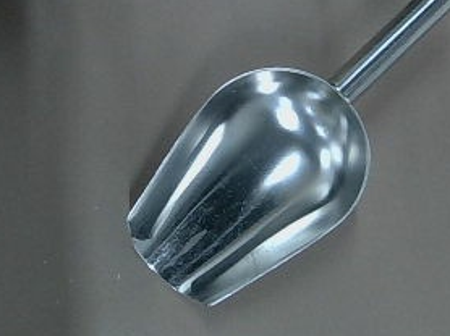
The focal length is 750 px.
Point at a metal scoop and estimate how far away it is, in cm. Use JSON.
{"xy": [266, 170], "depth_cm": 41.8}
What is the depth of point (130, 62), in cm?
44.7
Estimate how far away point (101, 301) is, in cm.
44.0
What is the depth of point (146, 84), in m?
0.446
